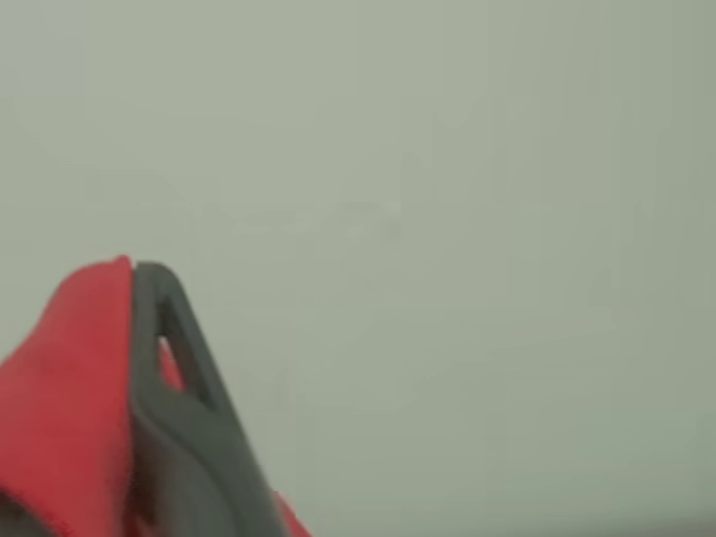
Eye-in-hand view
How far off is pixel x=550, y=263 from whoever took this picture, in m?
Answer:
0.61 m
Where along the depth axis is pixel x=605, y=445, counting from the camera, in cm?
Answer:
70 cm
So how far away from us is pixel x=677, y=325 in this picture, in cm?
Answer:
68 cm
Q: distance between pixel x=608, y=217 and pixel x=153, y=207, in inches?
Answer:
12 in
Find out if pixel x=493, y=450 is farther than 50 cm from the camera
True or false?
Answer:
True
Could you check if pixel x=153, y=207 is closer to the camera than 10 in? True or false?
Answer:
False
